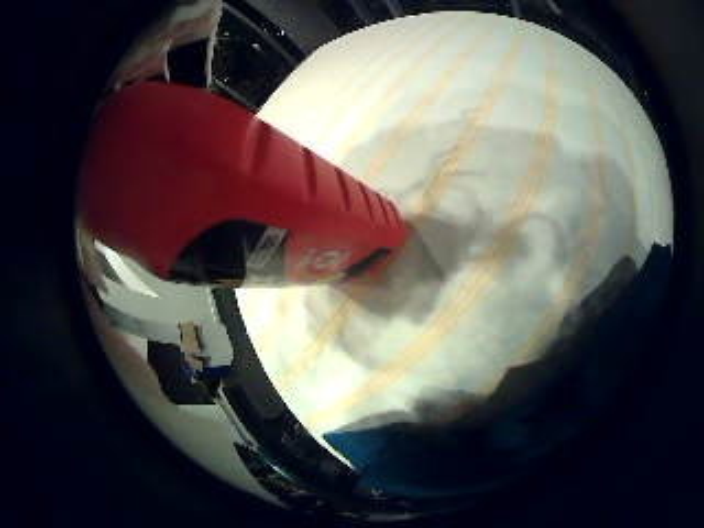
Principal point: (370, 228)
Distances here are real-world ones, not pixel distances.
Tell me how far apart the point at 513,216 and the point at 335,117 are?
280mm

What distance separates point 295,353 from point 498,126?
0.324 metres

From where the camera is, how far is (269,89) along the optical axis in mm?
2115

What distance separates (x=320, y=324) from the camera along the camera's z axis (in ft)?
0.473

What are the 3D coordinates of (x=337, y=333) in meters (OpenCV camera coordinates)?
(-0.035, 0.106, 0.133)

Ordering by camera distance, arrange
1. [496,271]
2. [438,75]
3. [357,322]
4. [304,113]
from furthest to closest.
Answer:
1. [304,113]
2. [438,75]
3. [357,322]
4. [496,271]

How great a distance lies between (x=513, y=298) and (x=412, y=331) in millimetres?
76

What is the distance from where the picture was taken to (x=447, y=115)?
0.148 m

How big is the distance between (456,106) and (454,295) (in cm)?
18.5

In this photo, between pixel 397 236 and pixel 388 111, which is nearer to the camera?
pixel 397 236

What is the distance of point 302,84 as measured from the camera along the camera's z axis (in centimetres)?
45.5

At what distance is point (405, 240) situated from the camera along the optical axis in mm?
131

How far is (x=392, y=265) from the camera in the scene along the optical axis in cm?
13.0

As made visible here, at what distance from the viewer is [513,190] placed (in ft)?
0.335

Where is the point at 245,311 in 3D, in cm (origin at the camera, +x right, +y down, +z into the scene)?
(-23.1, 16.2, 21.9)

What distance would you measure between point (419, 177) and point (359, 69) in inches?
13.44

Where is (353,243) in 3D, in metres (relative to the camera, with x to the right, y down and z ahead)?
(-0.012, 0.013, 0.092)

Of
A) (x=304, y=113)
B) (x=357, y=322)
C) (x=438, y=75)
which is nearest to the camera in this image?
(x=357, y=322)

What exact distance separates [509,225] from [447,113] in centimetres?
13.0

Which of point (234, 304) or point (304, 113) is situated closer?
point (304, 113)

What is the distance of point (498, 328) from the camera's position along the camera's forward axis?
8.1 cm

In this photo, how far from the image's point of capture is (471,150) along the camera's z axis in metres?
0.127

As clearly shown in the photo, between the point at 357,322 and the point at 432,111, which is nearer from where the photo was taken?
the point at 357,322
